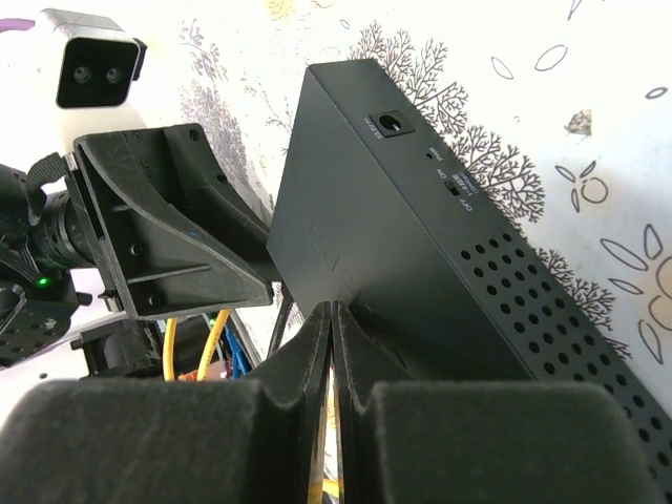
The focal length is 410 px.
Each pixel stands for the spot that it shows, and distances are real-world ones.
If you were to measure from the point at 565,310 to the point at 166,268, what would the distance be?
194 millimetres

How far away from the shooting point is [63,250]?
0.851 feet

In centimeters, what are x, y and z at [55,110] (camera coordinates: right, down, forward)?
(-15.3, -7.9, 22.1)

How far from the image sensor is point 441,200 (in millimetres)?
105

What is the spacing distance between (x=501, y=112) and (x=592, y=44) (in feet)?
0.079

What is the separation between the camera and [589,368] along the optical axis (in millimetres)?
92

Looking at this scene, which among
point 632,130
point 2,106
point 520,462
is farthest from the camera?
point 2,106

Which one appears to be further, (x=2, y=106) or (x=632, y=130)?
(x=2, y=106)

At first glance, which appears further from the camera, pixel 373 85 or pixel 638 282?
pixel 373 85

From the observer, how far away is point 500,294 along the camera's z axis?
94 mm

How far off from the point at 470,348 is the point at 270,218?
7.17 inches

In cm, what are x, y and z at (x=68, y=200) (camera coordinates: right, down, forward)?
(-16.3, -3.4, 24.9)

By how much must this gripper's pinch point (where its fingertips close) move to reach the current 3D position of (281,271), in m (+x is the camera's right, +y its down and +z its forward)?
(-0.023, -0.013, 0.034)

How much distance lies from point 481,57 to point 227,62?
183 mm

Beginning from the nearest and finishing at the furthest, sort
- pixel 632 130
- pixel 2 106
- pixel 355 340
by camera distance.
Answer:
pixel 632 130, pixel 355 340, pixel 2 106

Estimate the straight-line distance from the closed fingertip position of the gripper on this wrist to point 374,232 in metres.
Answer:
0.043

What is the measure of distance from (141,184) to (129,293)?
0.191 ft

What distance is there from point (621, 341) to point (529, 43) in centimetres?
7.0

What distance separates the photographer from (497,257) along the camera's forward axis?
100 millimetres

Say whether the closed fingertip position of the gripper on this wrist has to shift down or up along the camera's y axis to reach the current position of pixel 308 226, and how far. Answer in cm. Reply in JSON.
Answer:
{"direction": "up", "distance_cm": 3.0}

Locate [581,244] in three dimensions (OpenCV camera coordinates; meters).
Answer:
(0.056, -0.003, 0.094)

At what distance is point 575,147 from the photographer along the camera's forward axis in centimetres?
8.8

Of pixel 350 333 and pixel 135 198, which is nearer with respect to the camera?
pixel 350 333

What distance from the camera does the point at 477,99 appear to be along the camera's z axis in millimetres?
105

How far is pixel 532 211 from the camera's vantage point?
10.2cm

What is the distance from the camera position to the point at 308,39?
0.162m

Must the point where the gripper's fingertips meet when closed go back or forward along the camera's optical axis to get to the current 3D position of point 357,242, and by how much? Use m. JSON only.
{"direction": "back", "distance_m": 0.024}
